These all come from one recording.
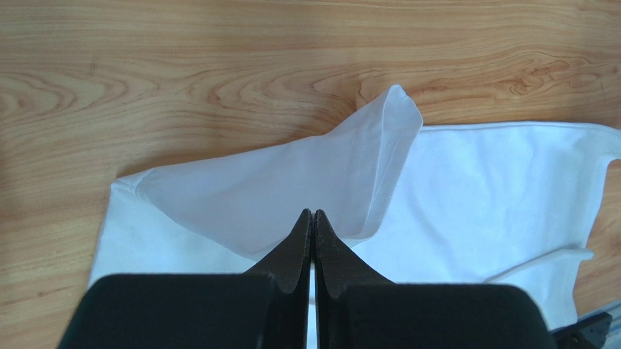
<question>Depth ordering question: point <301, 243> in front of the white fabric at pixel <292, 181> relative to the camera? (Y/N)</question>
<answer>Y</answer>
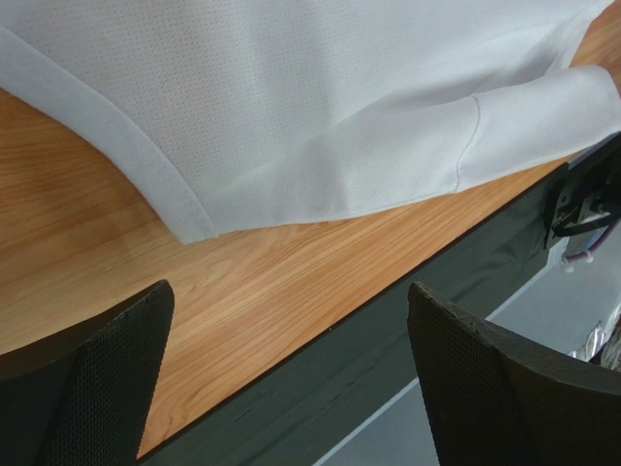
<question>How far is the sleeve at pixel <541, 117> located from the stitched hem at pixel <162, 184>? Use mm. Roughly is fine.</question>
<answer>204</answer>
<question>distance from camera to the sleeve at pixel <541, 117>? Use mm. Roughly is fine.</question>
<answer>235</answer>
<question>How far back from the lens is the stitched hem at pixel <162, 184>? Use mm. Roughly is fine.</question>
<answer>148</answer>
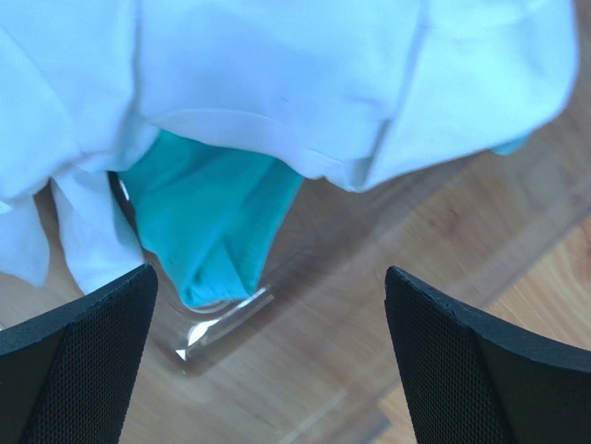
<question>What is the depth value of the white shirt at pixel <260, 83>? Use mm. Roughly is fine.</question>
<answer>183</answer>
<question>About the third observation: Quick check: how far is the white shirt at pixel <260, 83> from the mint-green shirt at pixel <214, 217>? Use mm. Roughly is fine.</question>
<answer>68</answer>
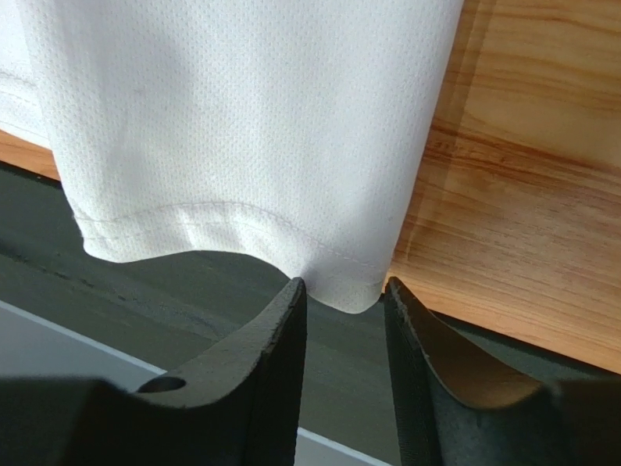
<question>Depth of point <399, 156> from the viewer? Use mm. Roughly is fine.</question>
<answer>117</answer>
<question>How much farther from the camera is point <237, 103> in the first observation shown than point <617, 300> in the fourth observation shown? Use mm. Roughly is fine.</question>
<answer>100</answer>
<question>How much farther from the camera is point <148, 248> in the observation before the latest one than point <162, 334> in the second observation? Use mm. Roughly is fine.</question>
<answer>80</answer>
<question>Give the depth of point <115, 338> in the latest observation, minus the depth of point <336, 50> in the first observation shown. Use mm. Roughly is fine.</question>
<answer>41</answer>
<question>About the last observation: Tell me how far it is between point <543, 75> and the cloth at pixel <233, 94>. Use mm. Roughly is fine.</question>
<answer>73</answer>
